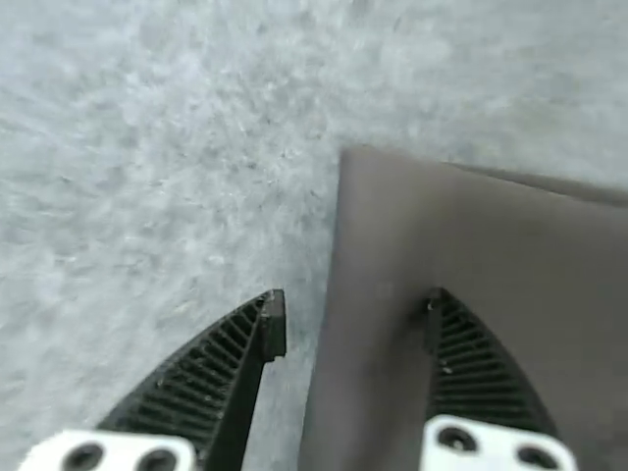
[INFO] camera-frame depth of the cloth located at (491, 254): 133 millimetres
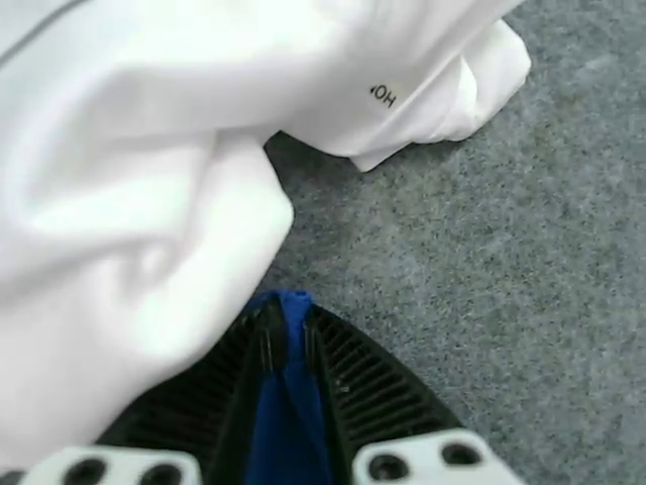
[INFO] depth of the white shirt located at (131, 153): 75 millimetres
